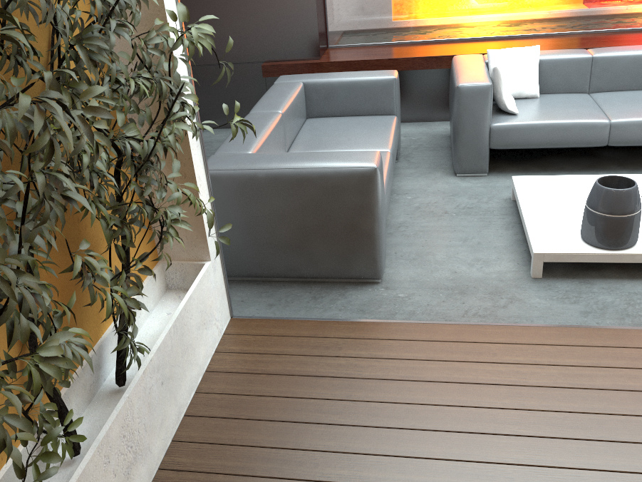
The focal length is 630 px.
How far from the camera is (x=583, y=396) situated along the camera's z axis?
8.07 feet

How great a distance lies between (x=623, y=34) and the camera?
5.38 meters

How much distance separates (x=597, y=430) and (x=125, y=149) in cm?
191

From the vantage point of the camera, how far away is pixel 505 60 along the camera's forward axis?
15.1ft

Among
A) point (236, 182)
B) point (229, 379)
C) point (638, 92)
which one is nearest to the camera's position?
point (229, 379)

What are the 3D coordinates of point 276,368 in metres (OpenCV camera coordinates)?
(-0.20, 0.55, 2.75)

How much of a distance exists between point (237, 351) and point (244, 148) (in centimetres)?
112

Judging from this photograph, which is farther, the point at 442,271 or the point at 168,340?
the point at 442,271

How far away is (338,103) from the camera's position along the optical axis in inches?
183

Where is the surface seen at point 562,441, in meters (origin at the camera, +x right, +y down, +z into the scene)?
(0.86, 0.71, 2.27)

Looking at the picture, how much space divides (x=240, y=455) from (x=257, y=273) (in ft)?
4.02

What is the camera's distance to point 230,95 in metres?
5.81

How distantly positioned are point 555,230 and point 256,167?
160cm

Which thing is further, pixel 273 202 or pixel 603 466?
pixel 273 202

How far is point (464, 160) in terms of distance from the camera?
4409mm

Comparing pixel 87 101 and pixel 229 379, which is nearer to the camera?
pixel 87 101

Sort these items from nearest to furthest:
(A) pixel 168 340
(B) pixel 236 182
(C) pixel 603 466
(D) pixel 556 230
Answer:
1. (C) pixel 603 466
2. (A) pixel 168 340
3. (B) pixel 236 182
4. (D) pixel 556 230

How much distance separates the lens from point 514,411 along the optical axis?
2.42m

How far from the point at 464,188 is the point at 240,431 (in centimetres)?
251

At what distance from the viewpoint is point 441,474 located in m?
2.18

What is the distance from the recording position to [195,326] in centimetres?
266

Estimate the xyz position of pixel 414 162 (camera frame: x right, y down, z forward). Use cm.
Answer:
(71, -60, 481)

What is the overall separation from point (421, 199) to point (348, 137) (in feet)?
2.09
